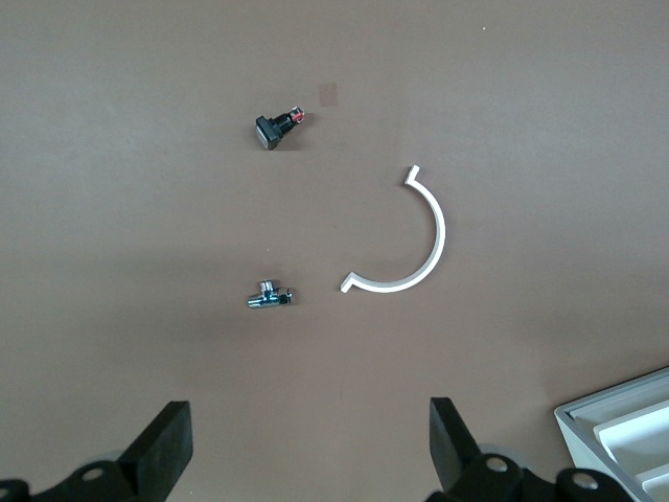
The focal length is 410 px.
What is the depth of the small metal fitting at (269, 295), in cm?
56.8
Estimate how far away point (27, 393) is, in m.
0.61
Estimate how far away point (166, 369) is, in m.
0.60
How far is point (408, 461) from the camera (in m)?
0.62
